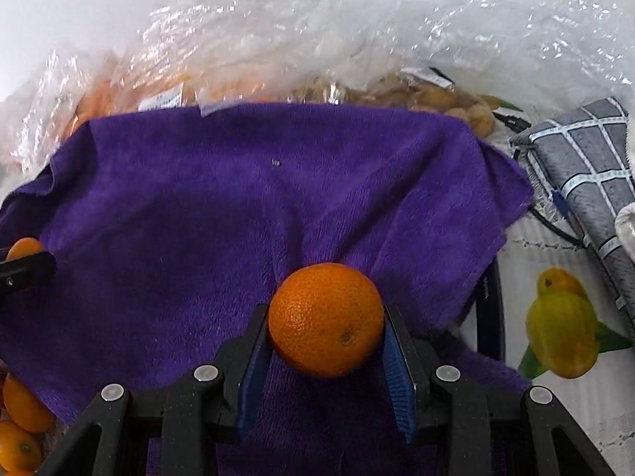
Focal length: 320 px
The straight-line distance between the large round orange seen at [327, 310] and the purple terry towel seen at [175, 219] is 128 millimetres.
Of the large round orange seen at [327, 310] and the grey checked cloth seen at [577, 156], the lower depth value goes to the large round orange.
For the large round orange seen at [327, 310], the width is 38 millimetres.
